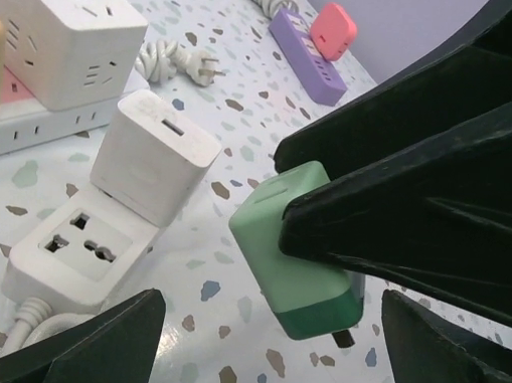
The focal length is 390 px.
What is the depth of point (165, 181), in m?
0.211
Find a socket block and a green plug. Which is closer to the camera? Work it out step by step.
Socket block: pixel (319, 75), depth ≈ 51.4 cm
Green plug: pixel (310, 296), depth ≈ 11.3 cm
Compare the depths: 11.3 < 51.4
Closer: green plug
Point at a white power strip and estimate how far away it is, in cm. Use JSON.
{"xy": [21, 125], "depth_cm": 22.7}
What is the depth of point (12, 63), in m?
0.230
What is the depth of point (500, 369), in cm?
7.6
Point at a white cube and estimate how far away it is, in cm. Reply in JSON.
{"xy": [72, 42], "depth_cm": 20.7}
